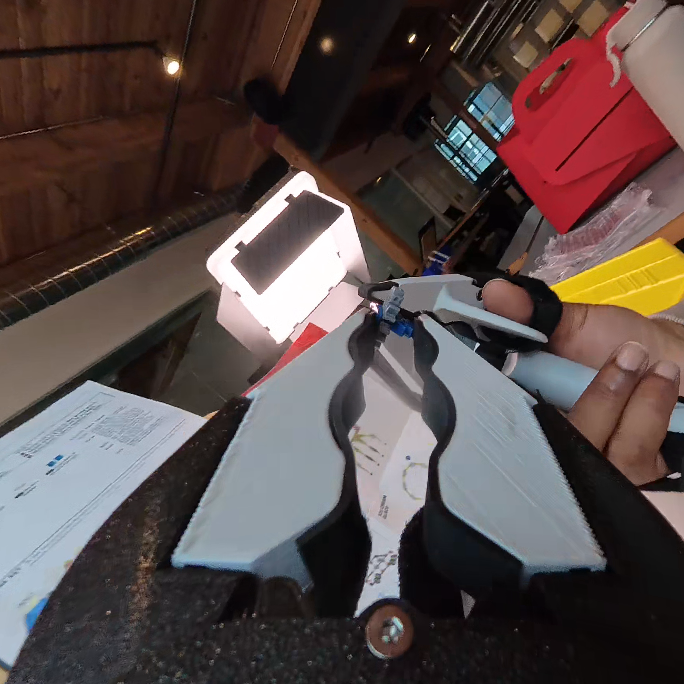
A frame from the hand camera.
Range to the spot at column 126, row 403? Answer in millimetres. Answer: 638 millimetres
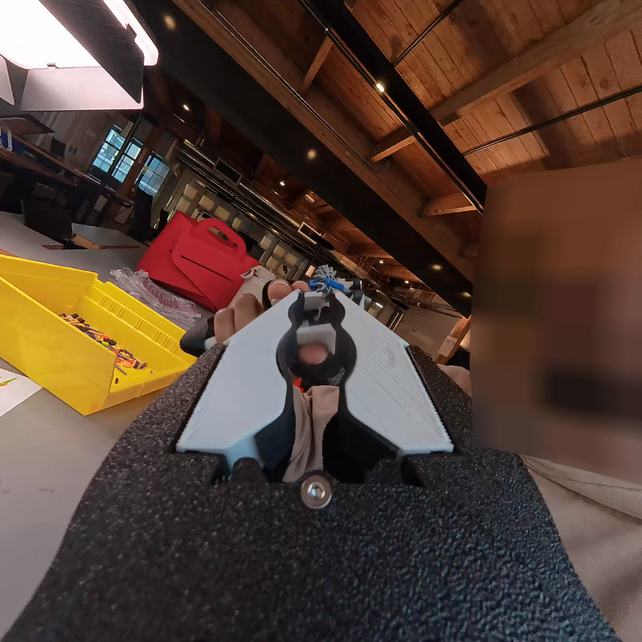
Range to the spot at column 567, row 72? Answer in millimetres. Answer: 2038 millimetres
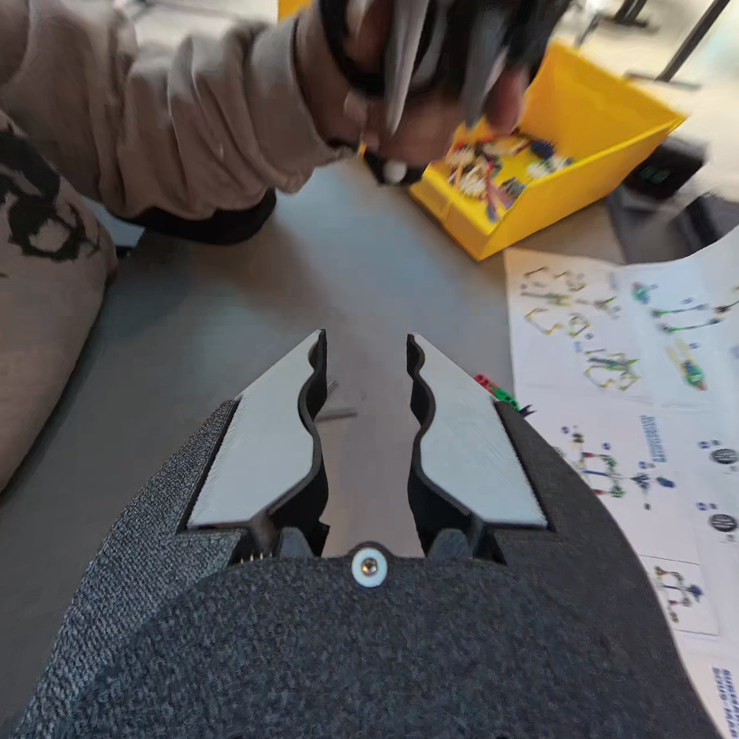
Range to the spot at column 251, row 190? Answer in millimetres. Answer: 281 millimetres
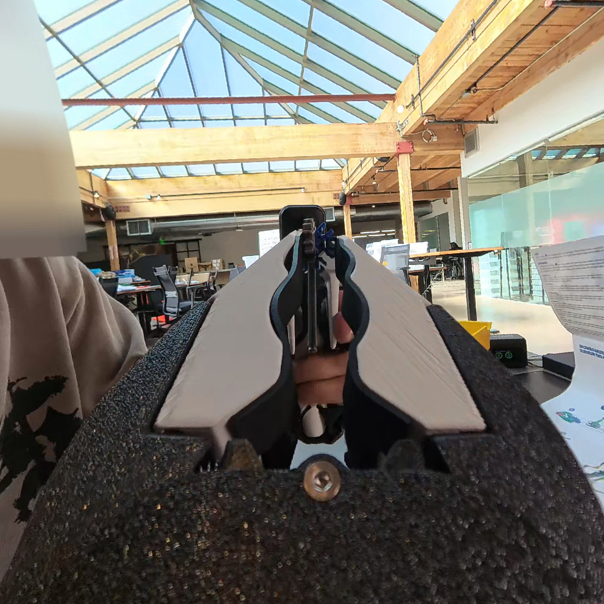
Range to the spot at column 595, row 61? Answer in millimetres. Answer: 3272 millimetres
